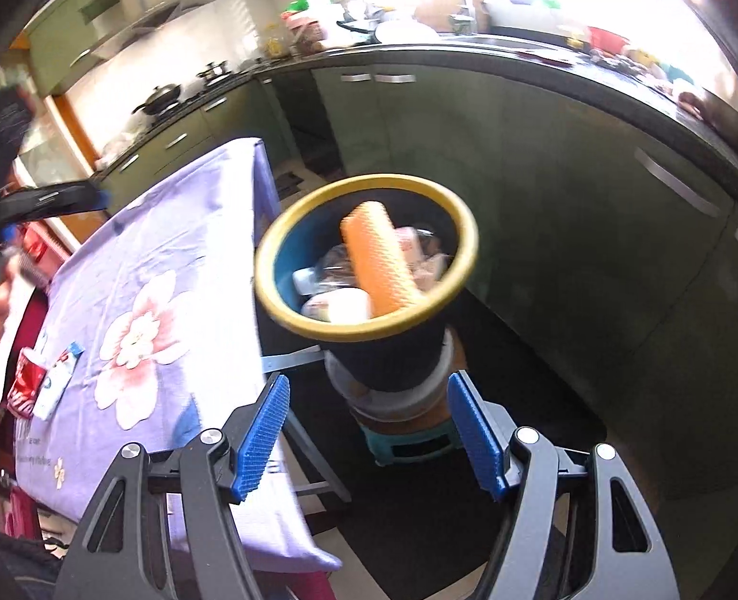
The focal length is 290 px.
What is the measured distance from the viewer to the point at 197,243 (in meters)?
0.282

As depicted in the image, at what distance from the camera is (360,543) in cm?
59.1

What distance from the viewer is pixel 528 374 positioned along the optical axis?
2.504ft

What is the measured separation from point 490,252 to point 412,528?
746 mm

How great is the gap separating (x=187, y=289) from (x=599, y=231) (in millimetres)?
566

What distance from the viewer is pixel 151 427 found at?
16.0 centimetres

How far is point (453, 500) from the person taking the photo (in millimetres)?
618

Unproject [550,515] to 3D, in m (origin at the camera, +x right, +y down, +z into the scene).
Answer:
(0.039, 0.046, 0.041)

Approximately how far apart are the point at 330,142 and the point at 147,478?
1302mm

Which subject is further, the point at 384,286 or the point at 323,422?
the point at 323,422

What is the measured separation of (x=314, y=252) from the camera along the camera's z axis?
0.383m

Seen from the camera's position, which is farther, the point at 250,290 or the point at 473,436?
the point at 250,290

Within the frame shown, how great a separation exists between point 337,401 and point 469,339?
1.470 ft

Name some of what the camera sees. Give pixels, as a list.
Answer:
- red packet [21,392]
- white-blue packet [57,382]
- teal stool [406,444]

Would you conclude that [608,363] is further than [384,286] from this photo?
Yes

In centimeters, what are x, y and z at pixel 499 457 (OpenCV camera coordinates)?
(3.5, 4.2, 6.5)

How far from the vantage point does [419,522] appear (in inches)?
23.67

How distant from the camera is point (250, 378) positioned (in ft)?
0.676
